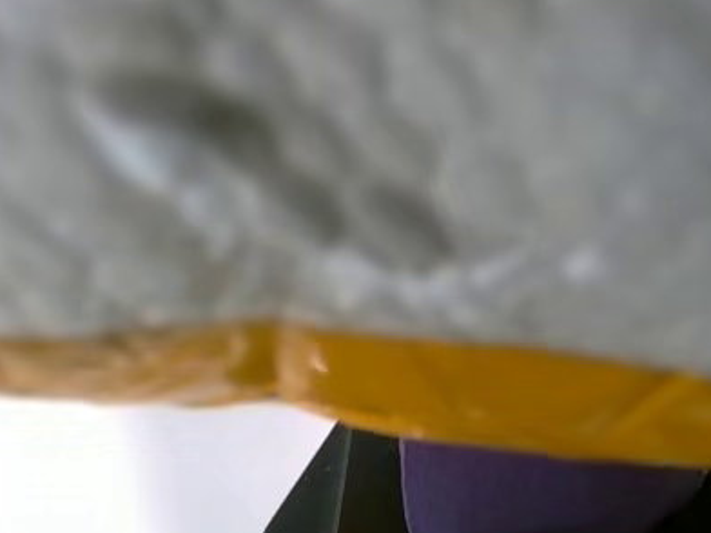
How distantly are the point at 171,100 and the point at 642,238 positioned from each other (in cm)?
3.3

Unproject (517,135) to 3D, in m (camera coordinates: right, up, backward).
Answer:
(0.011, 0.009, -0.048)

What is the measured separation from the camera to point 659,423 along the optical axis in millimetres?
56

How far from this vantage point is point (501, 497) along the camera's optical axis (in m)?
0.063

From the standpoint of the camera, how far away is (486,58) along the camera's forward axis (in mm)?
46

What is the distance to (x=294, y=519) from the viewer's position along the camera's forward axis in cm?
6.3

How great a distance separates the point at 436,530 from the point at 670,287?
0.103 feet

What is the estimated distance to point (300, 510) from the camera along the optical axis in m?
0.064

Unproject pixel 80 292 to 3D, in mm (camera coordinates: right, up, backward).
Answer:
(-20, -2, -55)

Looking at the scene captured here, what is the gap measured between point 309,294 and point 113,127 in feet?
0.060

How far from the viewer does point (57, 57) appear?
4.7cm

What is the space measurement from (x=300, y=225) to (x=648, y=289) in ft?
0.085

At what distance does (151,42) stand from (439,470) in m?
0.041

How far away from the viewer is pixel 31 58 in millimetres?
45

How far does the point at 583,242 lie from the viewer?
50 mm

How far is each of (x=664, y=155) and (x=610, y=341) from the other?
1.5 cm

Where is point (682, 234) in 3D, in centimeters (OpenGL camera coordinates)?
(2.3, 0.2, -4.8)

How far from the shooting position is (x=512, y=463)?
0.205 ft
